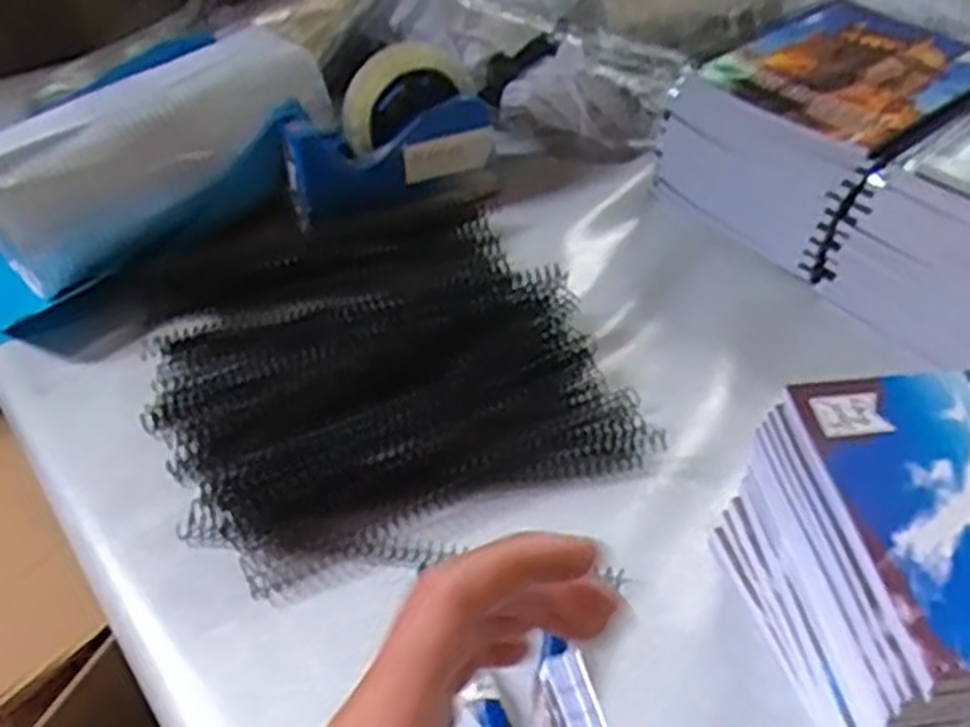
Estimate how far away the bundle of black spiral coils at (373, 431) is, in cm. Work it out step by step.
Opposite edges: (178, 531), (590, 340)
Physical span ≈ 27.5 cm
Span in pixels = √((590 − 178)² + (531 − 340)²) = 454 px
Focal length ≈ 920 px
Distance = focal length × physical span / span in pixels = 920 × 27.5 / 454 = 55.7 cm
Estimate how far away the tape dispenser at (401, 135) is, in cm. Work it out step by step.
Opposite edges: (289, 190), (490, 109)
Physical span ≈ 15.9 cm
Span in pixels = √((490 − 289)² + (190 − 109)²) = 217 px
Distance = focal length × physical span / span in pixels = 920 × 15.9 / 217 = 67.4 cm
